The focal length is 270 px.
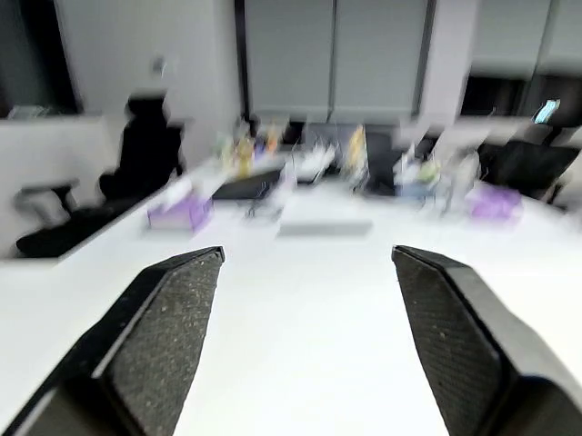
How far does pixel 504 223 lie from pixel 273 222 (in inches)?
21.95

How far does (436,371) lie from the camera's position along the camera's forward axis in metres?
0.071

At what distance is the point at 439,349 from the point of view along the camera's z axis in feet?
0.226

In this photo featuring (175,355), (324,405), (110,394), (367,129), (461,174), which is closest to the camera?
(110,394)

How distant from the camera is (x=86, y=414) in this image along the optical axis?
1.81 inches

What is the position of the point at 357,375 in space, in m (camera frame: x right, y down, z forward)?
(0.059, 0.143, 0.282)

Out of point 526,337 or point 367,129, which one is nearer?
point 526,337

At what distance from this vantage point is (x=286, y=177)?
2.891 ft

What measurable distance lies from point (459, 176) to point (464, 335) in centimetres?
71.9

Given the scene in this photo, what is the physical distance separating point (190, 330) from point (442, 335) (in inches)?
2.56

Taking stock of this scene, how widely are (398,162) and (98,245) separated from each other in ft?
2.524

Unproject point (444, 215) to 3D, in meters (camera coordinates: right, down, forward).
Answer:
(0.372, -0.052, 0.713)

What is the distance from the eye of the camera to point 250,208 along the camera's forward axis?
0.750 m

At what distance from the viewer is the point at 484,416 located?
0.171ft

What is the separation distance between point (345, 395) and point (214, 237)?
16.30 inches

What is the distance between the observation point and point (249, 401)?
255mm

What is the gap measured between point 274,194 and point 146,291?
0.832m

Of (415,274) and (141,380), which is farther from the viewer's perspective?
(415,274)

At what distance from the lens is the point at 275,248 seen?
53.7 cm

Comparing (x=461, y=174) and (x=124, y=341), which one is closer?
(x=124, y=341)

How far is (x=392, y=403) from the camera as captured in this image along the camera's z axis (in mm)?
255

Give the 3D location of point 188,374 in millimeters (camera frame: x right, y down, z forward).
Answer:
(-30, 37, 74)

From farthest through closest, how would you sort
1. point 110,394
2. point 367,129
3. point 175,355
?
point 367,129 → point 175,355 → point 110,394
